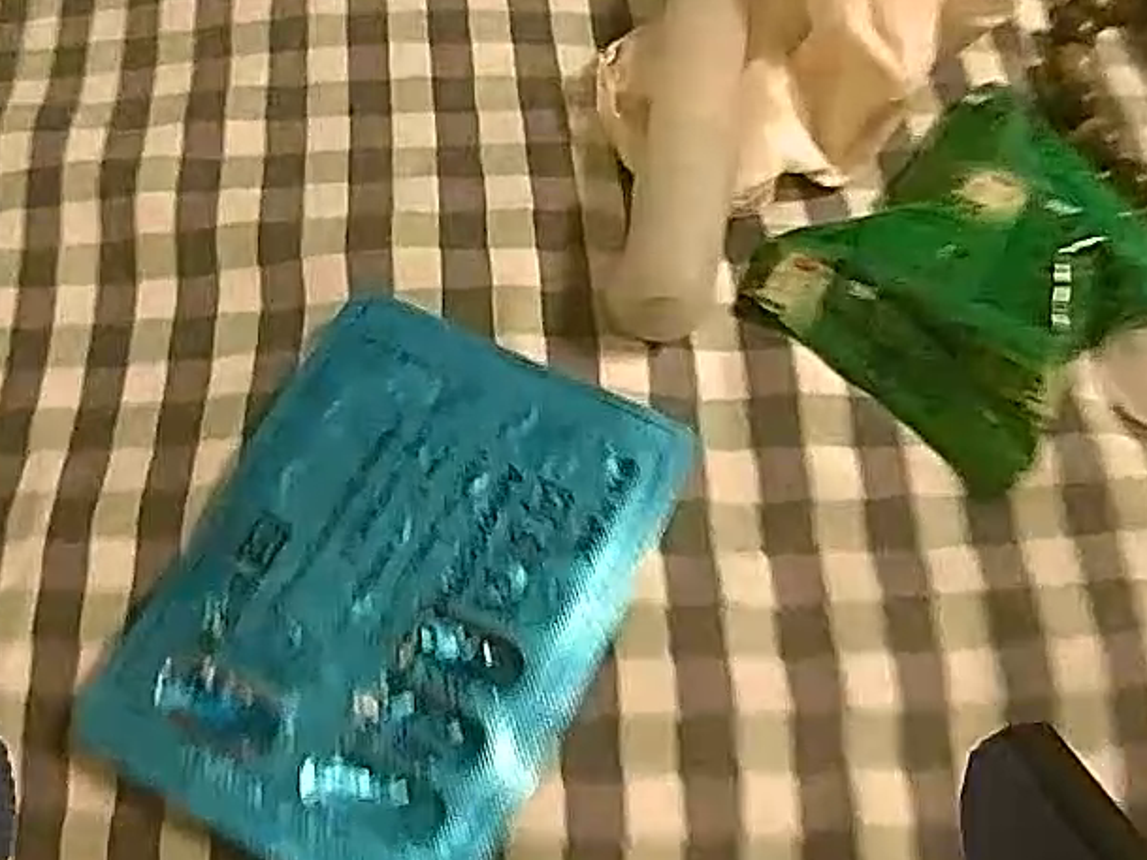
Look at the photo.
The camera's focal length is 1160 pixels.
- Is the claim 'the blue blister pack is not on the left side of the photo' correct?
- No
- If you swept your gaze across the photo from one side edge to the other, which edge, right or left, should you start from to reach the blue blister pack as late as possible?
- Right
